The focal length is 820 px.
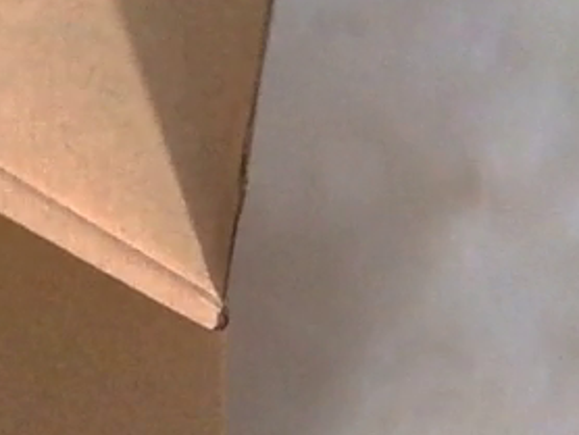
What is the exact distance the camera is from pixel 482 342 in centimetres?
19.4

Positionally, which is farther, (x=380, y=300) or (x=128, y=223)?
(x=380, y=300)

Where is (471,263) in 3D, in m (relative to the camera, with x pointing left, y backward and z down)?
(-0.043, -0.200, 0.011)

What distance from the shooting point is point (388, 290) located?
205 millimetres

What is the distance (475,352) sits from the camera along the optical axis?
0.194 m

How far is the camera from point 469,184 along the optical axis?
206 millimetres

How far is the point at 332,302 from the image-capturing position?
0.685 feet

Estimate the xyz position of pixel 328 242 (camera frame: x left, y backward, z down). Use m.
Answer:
(-0.009, -0.214, 0.007)

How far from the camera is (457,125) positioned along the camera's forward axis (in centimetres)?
21.1

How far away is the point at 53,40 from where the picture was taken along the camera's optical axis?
118mm

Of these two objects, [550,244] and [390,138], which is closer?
[550,244]

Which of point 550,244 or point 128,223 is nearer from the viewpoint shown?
point 128,223

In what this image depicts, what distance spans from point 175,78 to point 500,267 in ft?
0.374

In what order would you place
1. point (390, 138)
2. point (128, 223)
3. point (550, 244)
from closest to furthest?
point (128, 223) → point (550, 244) → point (390, 138)

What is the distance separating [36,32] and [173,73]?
0.086 ft

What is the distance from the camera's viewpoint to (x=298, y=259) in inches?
8.48

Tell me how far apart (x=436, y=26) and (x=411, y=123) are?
0.087 feet

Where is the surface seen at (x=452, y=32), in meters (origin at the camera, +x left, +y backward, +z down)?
(-0.040, -0.219, -0.046)

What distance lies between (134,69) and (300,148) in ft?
0.379

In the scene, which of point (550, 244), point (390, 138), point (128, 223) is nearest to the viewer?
point (128, 223)

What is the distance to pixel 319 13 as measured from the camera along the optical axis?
9.21 inches

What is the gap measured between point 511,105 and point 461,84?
14mm

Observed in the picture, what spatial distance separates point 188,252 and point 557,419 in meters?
0.112
